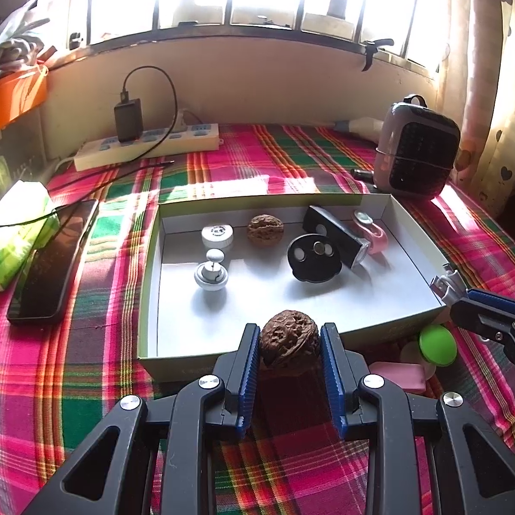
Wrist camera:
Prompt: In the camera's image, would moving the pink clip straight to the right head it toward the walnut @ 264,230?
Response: no

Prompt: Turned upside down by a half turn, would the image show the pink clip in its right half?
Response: no

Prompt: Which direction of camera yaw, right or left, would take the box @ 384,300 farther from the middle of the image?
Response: left

